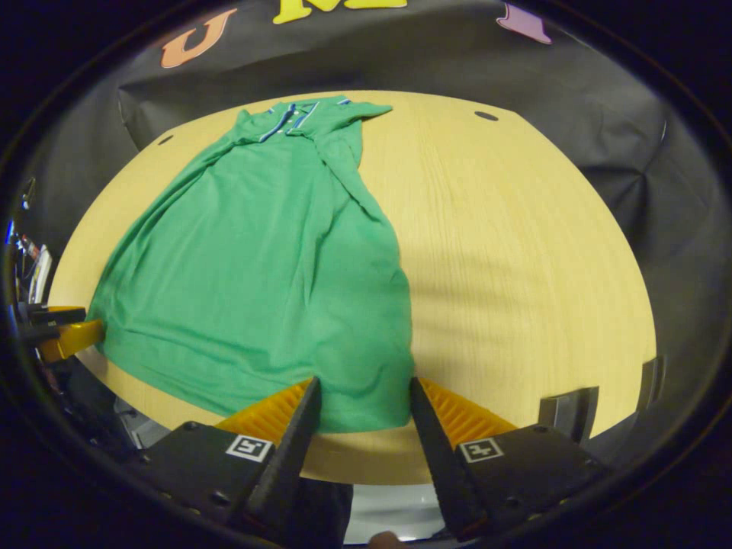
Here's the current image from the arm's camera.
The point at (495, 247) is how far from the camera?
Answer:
19.2 cm
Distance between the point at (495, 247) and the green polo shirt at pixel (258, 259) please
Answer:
20.1 cm
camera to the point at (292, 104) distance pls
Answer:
34.0 cm
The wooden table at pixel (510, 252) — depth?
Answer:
19.0 cm
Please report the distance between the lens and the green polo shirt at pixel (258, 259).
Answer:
18.5 cm
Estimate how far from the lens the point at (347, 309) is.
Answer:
16.5 cm
